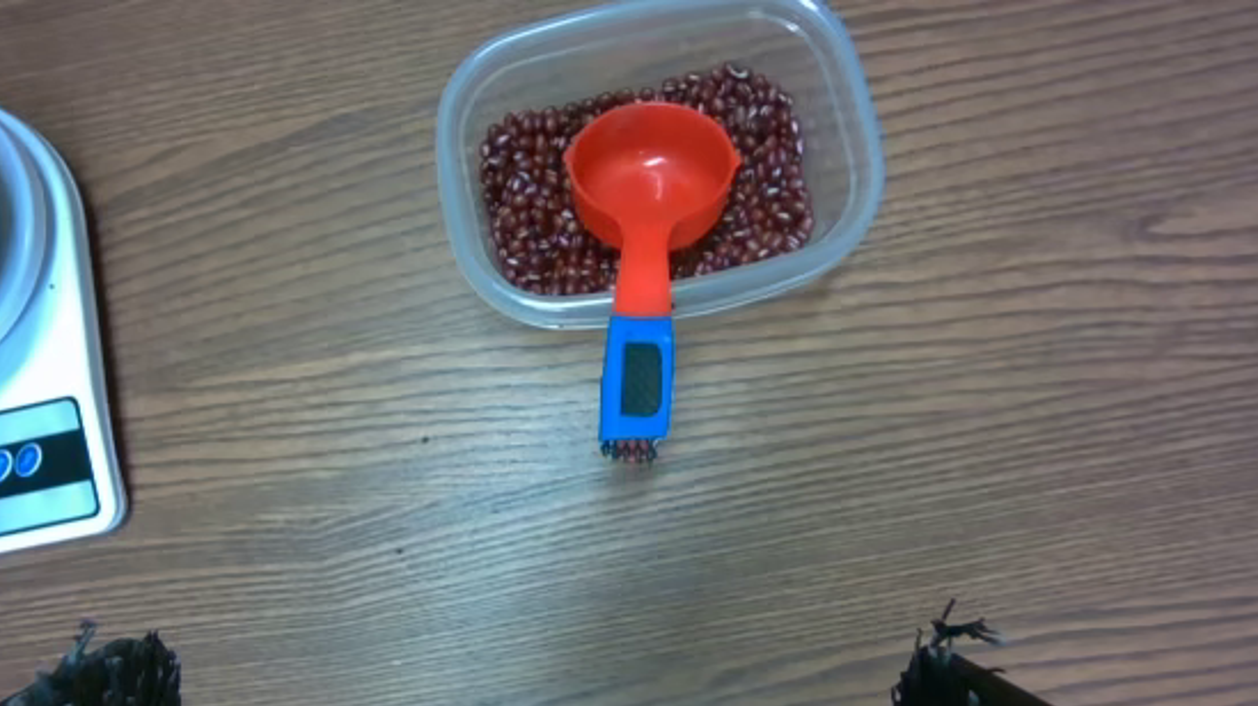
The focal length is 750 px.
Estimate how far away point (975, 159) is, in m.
0.336
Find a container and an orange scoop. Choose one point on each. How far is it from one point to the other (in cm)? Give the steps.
Container: at (626, 44), depth ≈ 29.1 cm
Orange scoop: at (651, 159), depth ≈ 31.7 cm
Offset in the image plane ≈ 3.9 cm
Depth offset = 31.7 − 29.1 = 2.6 cm
Total distance = √(offset in the image plane² + depth offset²) = √(3.9² + 2.6²) = 4.7 cm
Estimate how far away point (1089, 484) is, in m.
0.317
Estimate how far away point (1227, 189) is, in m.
0.327
